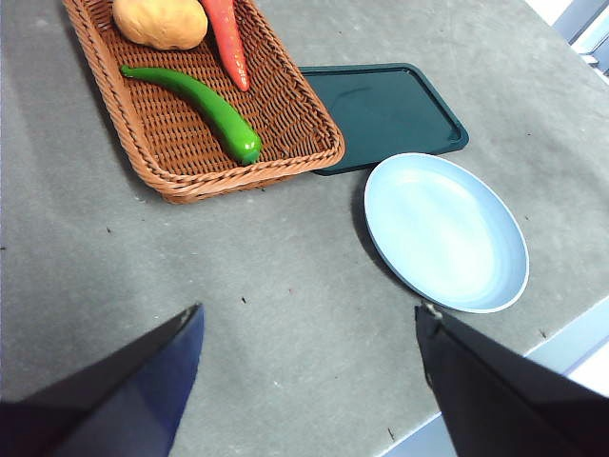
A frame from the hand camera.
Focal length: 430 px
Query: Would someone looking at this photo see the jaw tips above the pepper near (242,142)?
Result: No.
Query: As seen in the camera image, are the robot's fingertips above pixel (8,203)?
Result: No.
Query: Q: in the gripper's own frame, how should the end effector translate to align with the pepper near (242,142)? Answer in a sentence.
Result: Depth aside, aligning with the pepper near (242,142) needs a move of 6.4 cm left and 0.8 cm up.
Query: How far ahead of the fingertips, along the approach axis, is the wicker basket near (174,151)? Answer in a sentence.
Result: For the fingertips to be even with the wicker basket near (174,151), the arm must advance 28.7 cm.
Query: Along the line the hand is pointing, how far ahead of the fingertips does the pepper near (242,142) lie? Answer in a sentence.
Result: The remaining forward travel before the fingers are even with the pepper near (242,142) is 28.3 cm.
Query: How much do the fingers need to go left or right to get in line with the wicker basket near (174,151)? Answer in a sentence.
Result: The off-center distance of the wicker basket near (174,151) from the gripper centerline is 12.7 cm left.
